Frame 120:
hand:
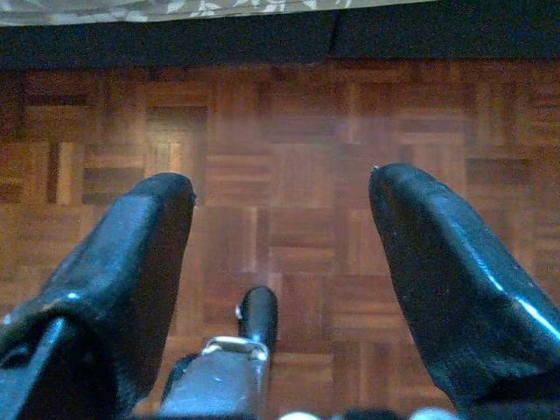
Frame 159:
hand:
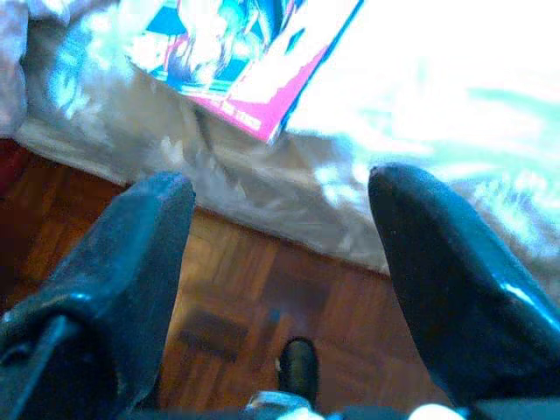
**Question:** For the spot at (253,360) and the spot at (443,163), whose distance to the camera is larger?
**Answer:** The spot at (253,360)

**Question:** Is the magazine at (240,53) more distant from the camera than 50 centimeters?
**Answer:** No

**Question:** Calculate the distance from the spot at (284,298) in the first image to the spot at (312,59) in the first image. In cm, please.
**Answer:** 46.6 centimeters

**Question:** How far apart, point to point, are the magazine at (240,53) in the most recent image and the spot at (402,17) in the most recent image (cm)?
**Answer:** 15.3 centimeters

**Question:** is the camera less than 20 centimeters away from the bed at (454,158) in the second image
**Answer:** No

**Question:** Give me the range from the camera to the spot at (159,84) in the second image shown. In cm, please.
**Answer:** 31.8 centimeters

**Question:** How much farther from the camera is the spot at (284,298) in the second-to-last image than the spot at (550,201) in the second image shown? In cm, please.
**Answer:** 39.5 centimeters

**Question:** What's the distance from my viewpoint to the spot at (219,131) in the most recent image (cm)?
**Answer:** 32.4 centimeters

